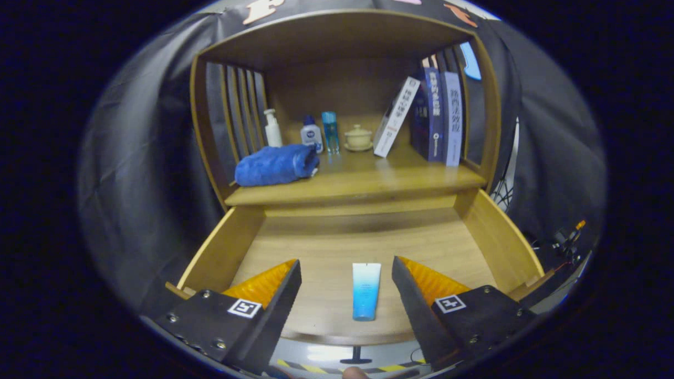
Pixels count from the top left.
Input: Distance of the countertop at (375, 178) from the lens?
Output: Estimated at 33.4 centimetres.
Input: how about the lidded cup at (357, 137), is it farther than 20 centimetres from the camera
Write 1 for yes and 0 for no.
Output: 1
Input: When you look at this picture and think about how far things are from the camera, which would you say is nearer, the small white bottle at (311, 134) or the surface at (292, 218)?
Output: The surface at (292, 218), it seems.
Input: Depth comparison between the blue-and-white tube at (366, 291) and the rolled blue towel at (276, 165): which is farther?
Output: Probably the rolled blue towel.
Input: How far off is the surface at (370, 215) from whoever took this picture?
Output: Close to 41.0 centimetres.
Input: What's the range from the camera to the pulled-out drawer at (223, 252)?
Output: It's 26.6 centimetres away.
